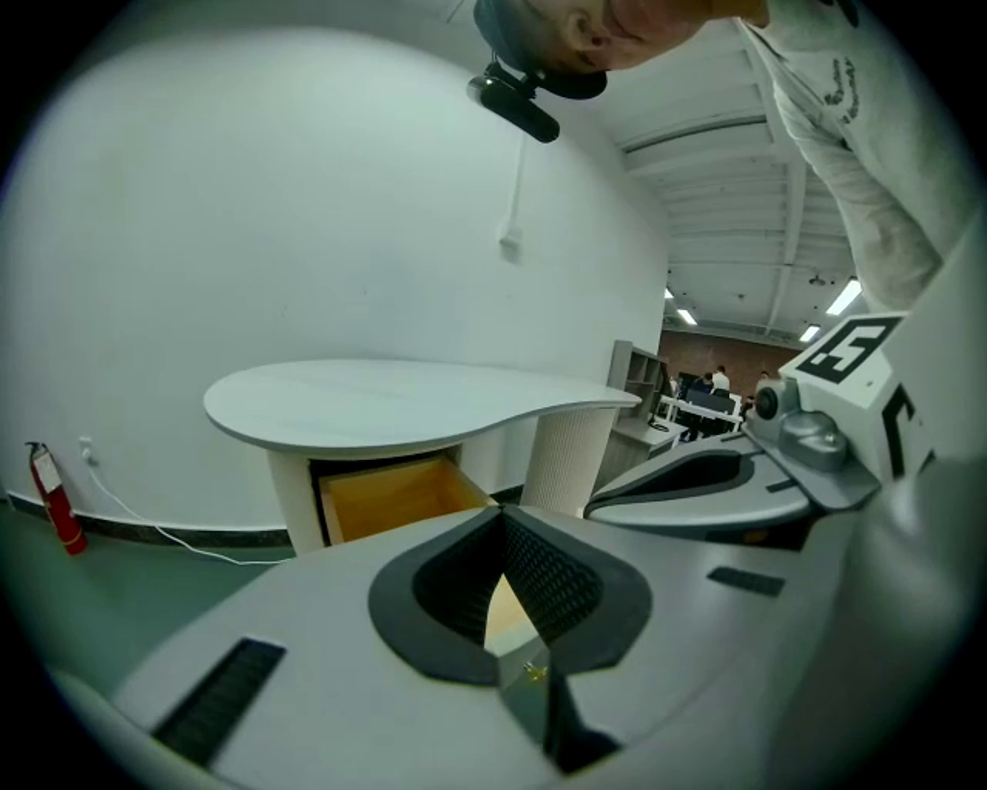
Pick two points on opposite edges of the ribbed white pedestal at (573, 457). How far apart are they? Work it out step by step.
Actual span ≈ 27.2 cm
Edge pixels: (532, 446), (600, 464)
Apparent span = √((600 - 532)² + (464 - 446)²) = 70 px
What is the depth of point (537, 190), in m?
0.892
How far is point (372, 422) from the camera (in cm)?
23.4
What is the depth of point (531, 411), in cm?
39.1
